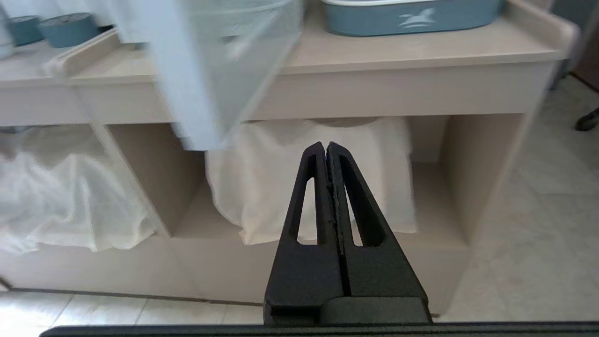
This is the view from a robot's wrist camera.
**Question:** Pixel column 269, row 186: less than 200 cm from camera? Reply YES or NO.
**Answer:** YES

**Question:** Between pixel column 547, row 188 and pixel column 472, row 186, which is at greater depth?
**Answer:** pixel column 547, row 188

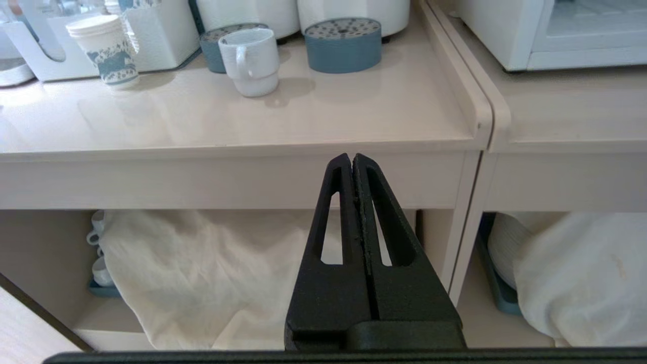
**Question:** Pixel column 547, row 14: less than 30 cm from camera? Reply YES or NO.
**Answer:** NO

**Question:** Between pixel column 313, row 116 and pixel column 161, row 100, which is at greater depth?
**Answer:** pixel column 161, row 100

